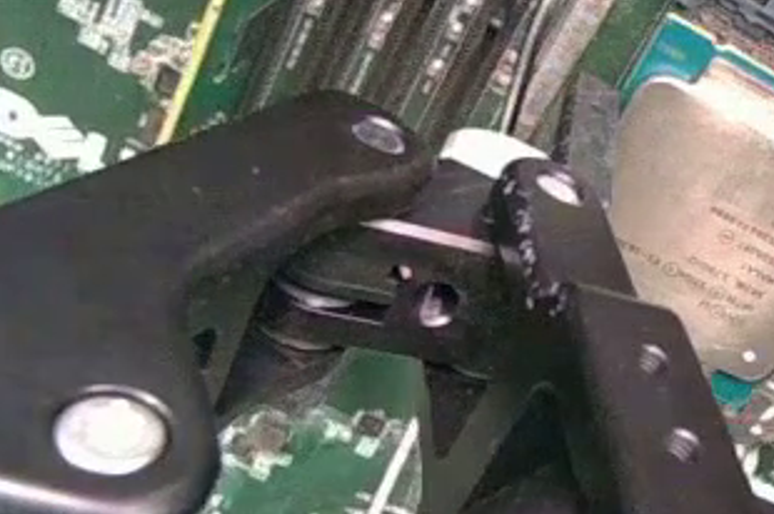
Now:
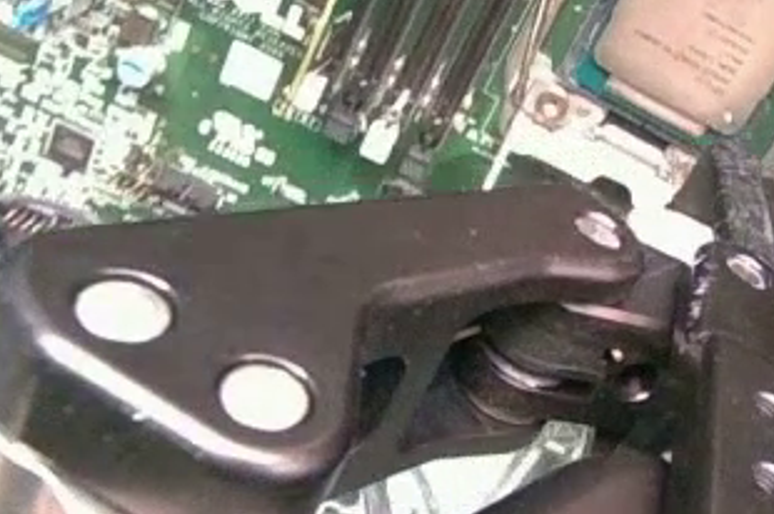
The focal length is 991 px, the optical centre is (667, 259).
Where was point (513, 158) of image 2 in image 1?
hidden
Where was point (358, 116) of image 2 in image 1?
hidden
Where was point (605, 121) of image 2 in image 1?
hidden
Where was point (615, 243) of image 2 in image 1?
moved
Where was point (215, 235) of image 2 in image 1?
on the gripper
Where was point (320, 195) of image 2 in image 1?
hidden
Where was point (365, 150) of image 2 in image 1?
hidden
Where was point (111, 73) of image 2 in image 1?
out of view
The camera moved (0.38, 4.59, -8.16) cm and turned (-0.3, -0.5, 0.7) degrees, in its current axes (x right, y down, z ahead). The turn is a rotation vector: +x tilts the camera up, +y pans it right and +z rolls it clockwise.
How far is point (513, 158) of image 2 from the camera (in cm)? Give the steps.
In image 1: hidden, so can't triangulate
Estimated depth ~ 26.9 cm
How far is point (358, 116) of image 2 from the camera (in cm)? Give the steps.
In image 1: hidden, so can't triangulate
Estimated depth ~ 24.7 cm
